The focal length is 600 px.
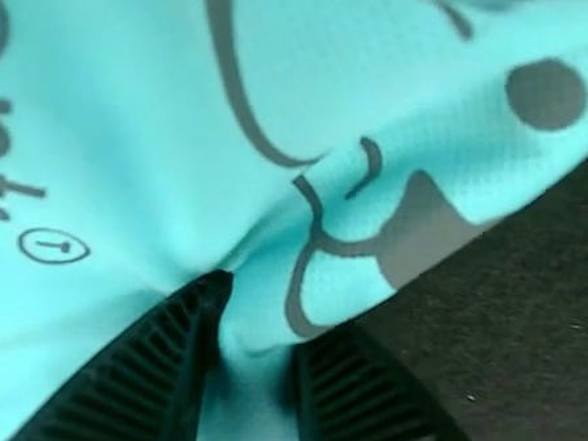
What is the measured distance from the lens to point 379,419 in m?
0.09

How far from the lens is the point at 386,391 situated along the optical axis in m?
0.10

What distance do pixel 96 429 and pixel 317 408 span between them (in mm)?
34

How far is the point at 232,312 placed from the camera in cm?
11.8

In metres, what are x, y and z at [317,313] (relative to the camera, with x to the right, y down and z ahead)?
(0.004, 0.018, 0.115)

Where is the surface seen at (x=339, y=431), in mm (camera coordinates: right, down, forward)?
(7, 32, 92)

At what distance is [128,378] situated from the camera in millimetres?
99

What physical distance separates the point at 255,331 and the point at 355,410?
0.03 metres

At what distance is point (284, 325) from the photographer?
115 millimetres

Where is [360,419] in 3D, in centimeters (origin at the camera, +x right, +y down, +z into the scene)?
(1.0, 3.1, 9.4)

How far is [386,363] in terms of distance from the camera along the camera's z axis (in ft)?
0.34

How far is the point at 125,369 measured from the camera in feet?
0.33

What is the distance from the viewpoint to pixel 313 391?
0.330 ft

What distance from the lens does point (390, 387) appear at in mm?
100
